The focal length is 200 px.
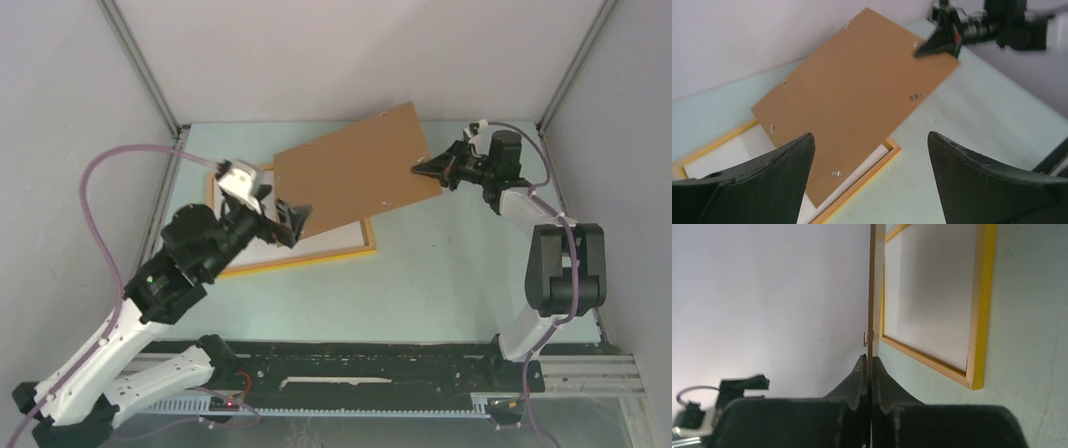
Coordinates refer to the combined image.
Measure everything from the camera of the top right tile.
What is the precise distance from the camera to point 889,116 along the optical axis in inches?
15.45

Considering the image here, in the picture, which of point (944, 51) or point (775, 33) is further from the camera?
point (775, 33)

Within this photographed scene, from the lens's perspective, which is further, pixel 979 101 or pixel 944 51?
pixel 979 101

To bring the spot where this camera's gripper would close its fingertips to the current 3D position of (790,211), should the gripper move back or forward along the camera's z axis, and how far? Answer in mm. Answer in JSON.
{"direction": "back", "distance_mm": 35}

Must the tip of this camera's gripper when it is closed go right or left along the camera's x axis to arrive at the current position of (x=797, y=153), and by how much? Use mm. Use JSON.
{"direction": "left", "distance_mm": 44}

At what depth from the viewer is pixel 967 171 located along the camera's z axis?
8.8 cm

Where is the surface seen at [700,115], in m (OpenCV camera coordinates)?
(-0.480, 0.008, 0.559)

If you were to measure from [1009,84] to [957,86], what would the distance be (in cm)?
19.7

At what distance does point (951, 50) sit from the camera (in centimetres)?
41.4

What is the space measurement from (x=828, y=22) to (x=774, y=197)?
2.291 ft

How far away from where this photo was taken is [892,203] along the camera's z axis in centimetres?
45.4

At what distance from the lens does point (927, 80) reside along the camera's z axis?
404 mm

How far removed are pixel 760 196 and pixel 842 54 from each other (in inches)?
17.15

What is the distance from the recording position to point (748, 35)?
0.57 metres

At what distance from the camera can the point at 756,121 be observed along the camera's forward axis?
1.798 ft

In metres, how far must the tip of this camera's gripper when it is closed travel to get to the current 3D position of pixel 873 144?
0.23

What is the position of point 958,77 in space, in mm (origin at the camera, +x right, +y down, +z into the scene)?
(307, -123, 701)

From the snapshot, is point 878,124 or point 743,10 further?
point 743,10

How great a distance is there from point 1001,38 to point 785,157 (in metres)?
0.46

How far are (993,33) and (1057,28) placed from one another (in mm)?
104

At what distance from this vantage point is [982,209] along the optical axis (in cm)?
7.7

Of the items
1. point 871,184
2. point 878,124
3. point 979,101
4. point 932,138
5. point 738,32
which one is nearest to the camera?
point 932,138

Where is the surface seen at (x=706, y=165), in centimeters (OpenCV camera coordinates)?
(-39.6, 12.7, 47.7)

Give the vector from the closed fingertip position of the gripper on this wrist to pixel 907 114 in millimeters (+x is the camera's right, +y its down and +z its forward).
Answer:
(71, -13, 236)

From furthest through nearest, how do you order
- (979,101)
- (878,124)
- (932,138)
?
(979,101) > (878,124) > (932,138)

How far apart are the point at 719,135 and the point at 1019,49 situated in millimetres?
723

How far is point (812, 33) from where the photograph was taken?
0.69 metres
